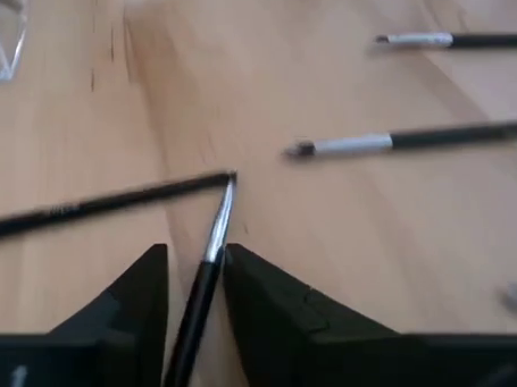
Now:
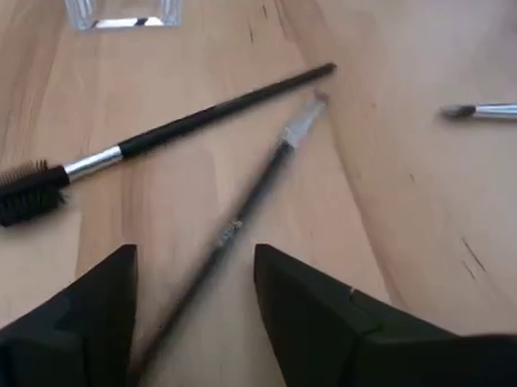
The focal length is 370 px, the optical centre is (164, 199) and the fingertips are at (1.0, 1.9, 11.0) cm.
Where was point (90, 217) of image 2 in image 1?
out of view
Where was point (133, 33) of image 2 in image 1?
out of view
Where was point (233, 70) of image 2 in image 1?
[68, 129]
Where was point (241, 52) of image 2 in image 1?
[80, 105]
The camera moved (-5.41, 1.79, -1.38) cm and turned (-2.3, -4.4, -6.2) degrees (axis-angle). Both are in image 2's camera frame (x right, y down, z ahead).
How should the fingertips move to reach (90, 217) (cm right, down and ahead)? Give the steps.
Match in image 1: out of view, so can't triangulate
Depth ~ 12.1 cm
Right of the camera = (x - centre x) * depth / focal length = (90 - 164) * 12.1 / 370 = -2.4 cm
Down from the camera = (y - centre y) * depth / focal length = (217 - 199) * 12.1 / 370 = 0.6 cm
Offset = (right, down, depth) - fingertips = (-2.4, 0.6, 12.1) - (1.0, 1.9, 11.0) = (-3.4, -1.3, 1.1) cm
Between the fingers? no
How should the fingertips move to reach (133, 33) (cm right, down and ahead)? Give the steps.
Match in image 1: out of view, so can't triangulate
Depth ~ 17.4 cm
Right of the camera = (x - centre x) * depth / focal length = (133 - 164) * 17.4 / 370 = -1.5 cm
Down from the camera = (y - centre y) * depth / focal length = (33 - 199) * 17.4 / 370 = -7.8 cm
Offset = (right, down, depth) - fingertips = (-1.5, -7.8, 17.4) - (1.0, 1.9, 11.0) = (-2.5, -9.7, 6.4) cm
Between the fingers? no
